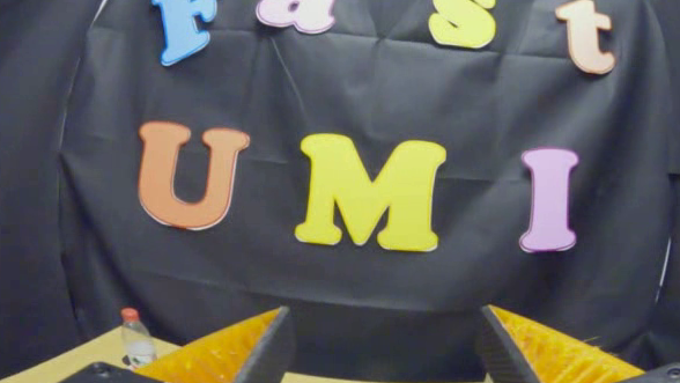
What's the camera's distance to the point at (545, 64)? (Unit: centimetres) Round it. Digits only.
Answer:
83
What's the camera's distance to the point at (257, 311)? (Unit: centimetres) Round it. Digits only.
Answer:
88
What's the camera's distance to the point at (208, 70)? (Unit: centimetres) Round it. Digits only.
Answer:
91
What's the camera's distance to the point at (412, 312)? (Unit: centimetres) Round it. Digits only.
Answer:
85
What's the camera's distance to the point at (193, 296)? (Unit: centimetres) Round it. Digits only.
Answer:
89
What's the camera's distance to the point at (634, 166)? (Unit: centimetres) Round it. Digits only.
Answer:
76
